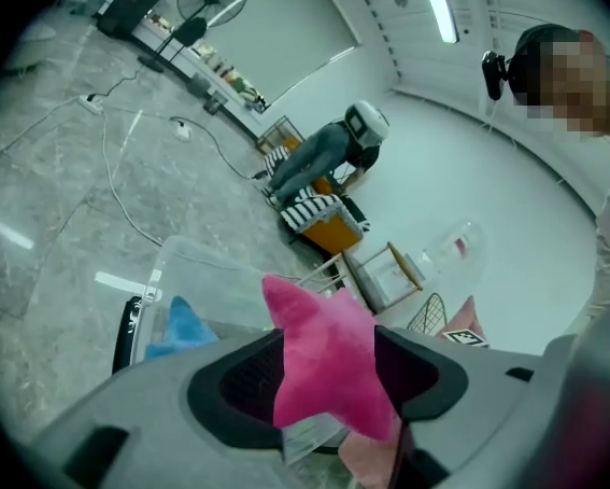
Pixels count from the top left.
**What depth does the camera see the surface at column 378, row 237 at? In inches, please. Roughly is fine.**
It's roughly 59in from the lens.

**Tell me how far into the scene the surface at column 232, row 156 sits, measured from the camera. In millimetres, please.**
Roughly 1487mm from the viewpoint.

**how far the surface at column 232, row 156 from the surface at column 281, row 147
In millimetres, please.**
I'd say 867mm.

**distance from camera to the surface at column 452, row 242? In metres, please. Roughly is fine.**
Around 0.90m.

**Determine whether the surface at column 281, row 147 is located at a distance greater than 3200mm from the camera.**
no

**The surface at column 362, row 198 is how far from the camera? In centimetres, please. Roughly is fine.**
Its depth is about 178cm.

